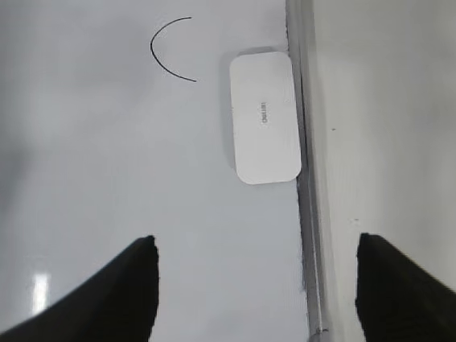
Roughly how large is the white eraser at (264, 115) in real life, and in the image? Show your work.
Actual span ~ 12.8 cm
Edge pixels: (259, 54), (270, 182)
Apparent span = sqrt((270 - 259)**2 + (182 - 54)**2) = 128 px
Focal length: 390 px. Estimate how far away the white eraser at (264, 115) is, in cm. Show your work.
Depth = focal length * actual span / apparent span = 390 * 12.8 / 128 = 39.0 cm
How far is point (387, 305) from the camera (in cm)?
9.6
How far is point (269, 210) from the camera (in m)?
0.384
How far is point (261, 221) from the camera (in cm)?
38.2
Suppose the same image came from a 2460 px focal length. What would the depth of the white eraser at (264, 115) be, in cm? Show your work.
Depth = focal length * actual span / apparent span = 2460 * 12.8 / 128 = 246.0 cm
